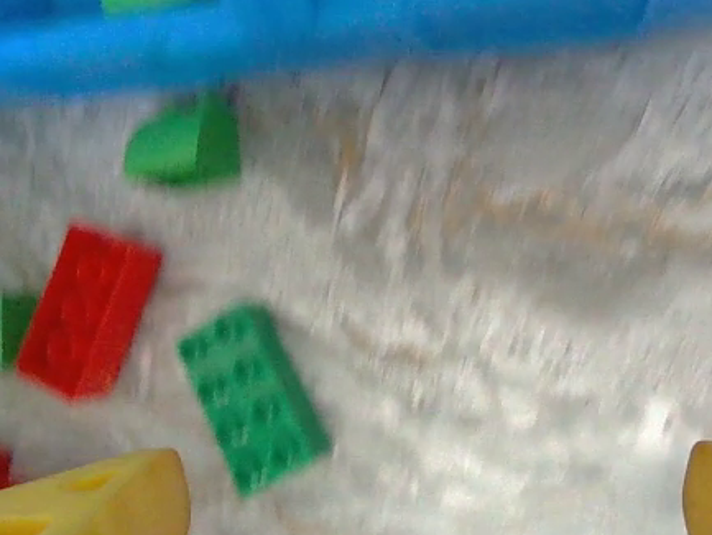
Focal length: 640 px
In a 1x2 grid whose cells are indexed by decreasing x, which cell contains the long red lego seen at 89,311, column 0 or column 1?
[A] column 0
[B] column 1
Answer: [B]
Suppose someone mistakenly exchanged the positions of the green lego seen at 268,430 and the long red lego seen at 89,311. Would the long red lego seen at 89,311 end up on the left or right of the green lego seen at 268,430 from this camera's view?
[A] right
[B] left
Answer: [A]
